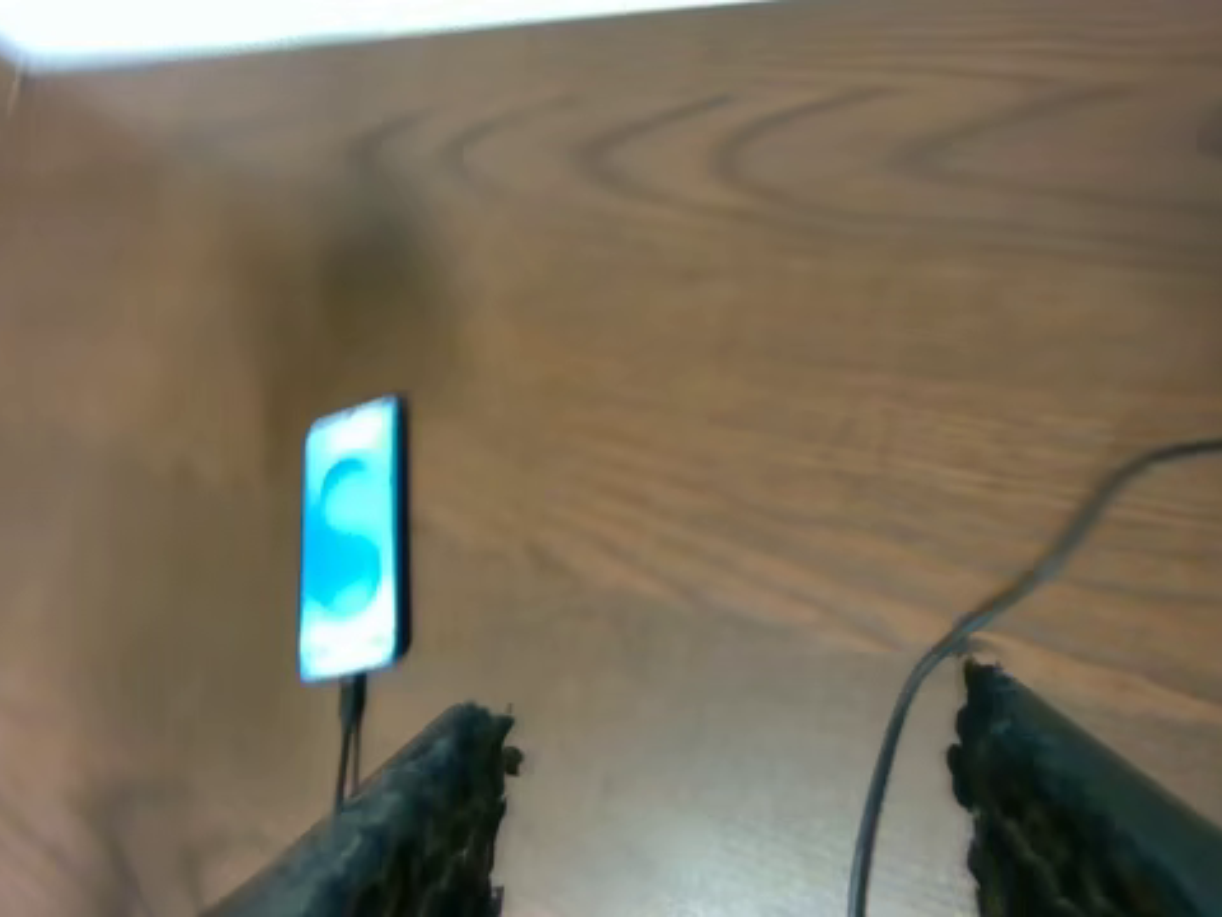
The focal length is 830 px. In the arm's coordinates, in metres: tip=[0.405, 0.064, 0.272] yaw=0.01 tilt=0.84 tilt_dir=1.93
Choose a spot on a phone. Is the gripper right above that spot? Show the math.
Phone: pixel (355, 510)
Spot straight below the gripper: (945, 753)
Error right in the picture ≈ -0.324 m
Error up in the picture ≈ 0.133 m
Picture right, in the arm's axes = (cos(yaw), sin(yaw)) = (cos(0.01), sin(0.01)) = (1.000, 0.010)
Picture up, in the arm's axes = (-sin(yaw), cos(yaw)) = (-0.010, 1.000)
Move = error right × picture right + error up × picture up = -0.324 × (1.000, 0.010) + 0.133 × (-0.010, 1.000) = (-0.325, 0.130) m
Target = tip + move = (0.405, 0.064) + (-0.325, 0.130) = (0.080, 0.194) m
Distance to move = √((-0.325)² + 0.130²) = 0.350 m
Lined up (within 0.02 m)? 0.350 ≥ 0.02, so no
